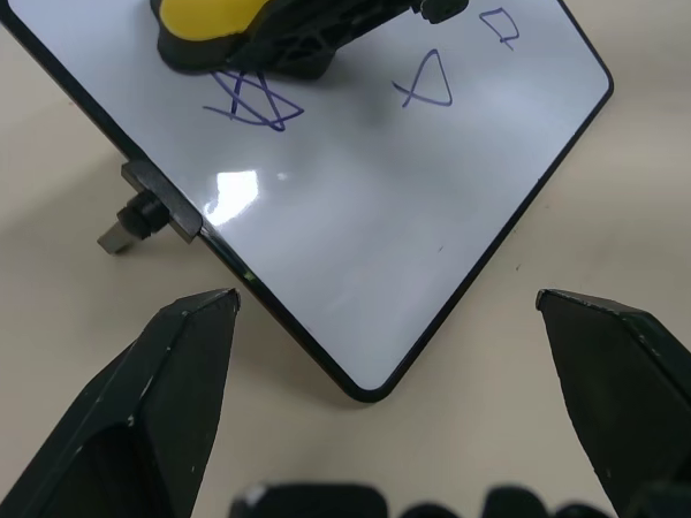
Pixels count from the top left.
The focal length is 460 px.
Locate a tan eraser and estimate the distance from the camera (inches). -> I don't see the tan eraser anywhere in the frame.
How far is the triangle seen at column 426, row 81 from where the picture was taken? Roughly is fine. -> around 9 inches
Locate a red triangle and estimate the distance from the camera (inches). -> I can't spot any red triangle.
Which is nearer in depth, the point at column 204, row 187 or the point at column 500, row 132? -> the point at column 204, row 187
Can the camera see the star scribble right now? Answer yes or no. -> yes
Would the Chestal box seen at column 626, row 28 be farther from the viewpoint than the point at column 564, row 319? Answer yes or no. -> I can't tell, because I don't see any Chestal box.
